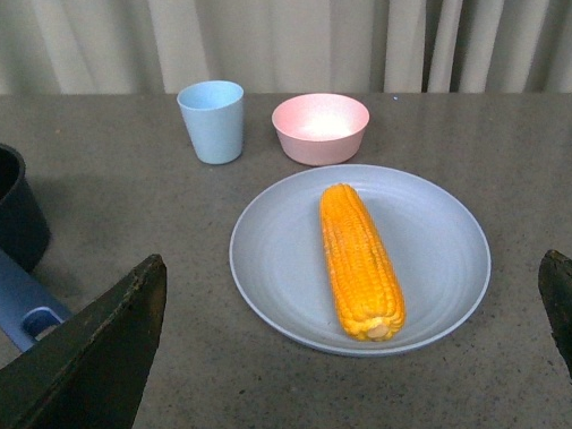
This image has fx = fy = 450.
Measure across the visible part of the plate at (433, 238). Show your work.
True span ~ 21.4 cm
Edges: (229, 253), (489, 267)
Span in the image = sqrt((489 - 229)**2 + (267 - 253)**2) = 260 px
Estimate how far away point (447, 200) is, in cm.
43.5
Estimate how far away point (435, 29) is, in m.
0.661
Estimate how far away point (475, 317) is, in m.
0.358
